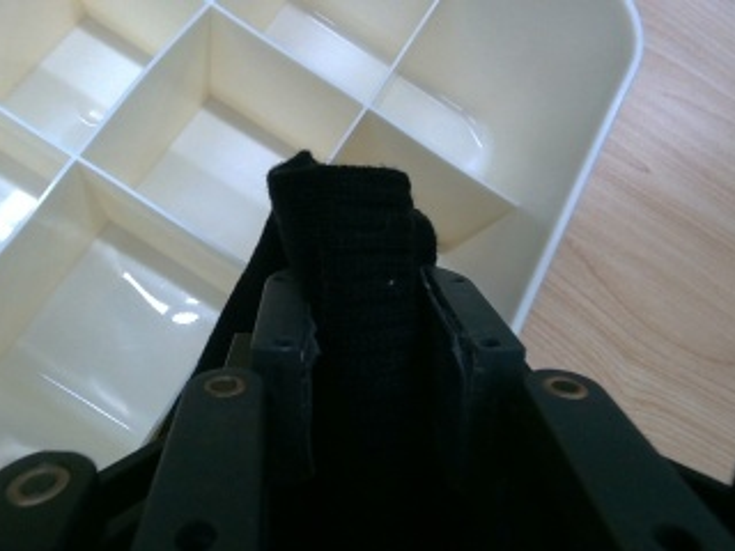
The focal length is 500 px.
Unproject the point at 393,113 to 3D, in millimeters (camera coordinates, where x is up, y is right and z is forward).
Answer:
(69, 11, 214)

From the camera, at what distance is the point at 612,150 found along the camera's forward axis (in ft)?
0.803

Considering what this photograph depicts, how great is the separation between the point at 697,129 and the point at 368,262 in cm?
25.3

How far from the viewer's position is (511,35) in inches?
7.23

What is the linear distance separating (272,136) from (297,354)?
0.461 ft

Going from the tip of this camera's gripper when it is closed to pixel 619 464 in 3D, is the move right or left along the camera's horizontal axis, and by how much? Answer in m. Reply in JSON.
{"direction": "right", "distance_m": 0.029}

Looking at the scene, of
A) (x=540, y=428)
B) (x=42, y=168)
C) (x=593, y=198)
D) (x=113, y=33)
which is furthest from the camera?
(x=593, y=198)

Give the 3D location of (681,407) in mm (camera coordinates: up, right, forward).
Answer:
(-56, 131, 222)

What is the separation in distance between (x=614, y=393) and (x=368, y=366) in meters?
0.169

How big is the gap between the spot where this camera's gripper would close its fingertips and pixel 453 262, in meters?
0.087

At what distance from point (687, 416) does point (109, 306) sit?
0.771 feet

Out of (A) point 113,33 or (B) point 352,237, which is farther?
(A) point 113,33

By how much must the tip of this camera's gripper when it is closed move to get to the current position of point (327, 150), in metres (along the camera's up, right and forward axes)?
(0.053, -0.013, 0.071)

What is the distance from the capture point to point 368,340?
0.083 meters

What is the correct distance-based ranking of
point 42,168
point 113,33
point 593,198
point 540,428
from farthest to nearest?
point 593,198 → point 113,33 → point 42,168 → point 540,428

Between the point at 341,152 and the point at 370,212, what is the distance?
0.268ft

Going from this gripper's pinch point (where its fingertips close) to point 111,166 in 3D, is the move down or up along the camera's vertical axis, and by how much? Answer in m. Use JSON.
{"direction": "up", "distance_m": 0.041}

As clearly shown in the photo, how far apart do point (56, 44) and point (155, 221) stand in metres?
0.098

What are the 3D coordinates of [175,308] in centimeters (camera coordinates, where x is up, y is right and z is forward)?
(-1.2, -6.8, 17.0)

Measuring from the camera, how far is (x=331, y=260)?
0.082 meters

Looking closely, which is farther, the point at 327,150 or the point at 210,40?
the point at 327,150

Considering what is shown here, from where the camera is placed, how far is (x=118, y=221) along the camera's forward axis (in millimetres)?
166

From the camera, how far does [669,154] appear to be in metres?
0.254

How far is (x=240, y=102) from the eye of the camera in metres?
0.186

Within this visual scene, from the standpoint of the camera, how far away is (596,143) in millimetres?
139

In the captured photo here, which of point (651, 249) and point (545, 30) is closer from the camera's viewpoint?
point (545, 30)

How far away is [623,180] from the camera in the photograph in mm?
242
